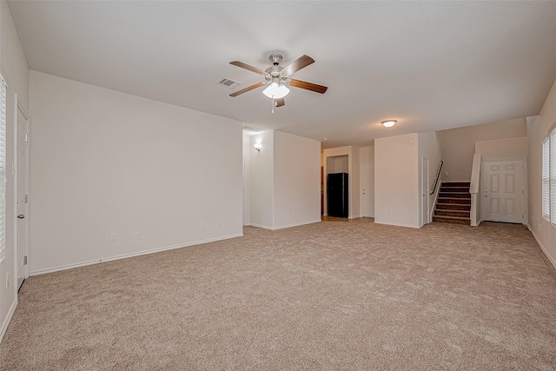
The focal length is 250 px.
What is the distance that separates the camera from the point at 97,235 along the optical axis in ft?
12.2

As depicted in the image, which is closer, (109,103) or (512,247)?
(109,103)

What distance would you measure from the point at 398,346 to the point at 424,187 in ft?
21.3

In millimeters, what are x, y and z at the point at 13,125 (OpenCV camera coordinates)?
(-2456, -556, 2320)

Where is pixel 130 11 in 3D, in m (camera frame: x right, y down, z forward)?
(-1.25, -1.48, 2.12)

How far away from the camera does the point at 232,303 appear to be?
2457 millimetres

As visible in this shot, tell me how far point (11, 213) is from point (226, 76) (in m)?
2.66

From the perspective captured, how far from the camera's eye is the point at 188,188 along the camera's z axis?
15.7 feet

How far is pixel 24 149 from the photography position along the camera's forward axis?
3.06 metres

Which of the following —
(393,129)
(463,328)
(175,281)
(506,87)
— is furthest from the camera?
(393,129)

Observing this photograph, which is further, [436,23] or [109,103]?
[109,103]

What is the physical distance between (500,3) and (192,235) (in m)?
5.08

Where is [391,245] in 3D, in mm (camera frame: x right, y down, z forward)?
(2167, 1146, 4777)

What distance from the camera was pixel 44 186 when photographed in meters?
3.32

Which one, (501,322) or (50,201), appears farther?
(50,201)

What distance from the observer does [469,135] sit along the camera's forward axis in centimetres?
890

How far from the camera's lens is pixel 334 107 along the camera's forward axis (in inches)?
182

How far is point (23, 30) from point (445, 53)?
432cm

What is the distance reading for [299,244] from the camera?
4867 millimetres

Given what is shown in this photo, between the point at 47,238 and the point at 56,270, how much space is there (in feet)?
1.48

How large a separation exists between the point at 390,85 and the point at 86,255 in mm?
5052

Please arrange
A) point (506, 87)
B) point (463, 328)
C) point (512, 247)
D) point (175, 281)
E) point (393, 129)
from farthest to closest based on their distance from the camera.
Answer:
1. point (393, 129)
2. point (512, 247)
3. point (506, 87)
4. point (175, 281)
5. point (463, 328)

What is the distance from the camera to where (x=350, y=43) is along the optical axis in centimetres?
257
